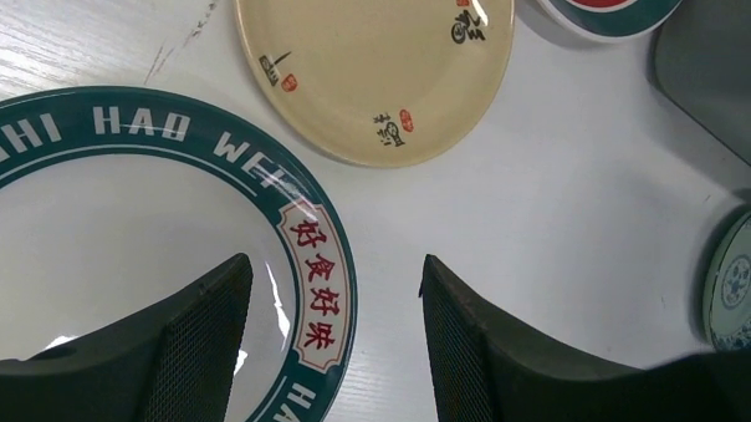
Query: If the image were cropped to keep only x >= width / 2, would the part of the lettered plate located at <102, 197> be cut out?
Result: Yes
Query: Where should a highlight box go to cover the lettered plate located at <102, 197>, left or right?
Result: Left
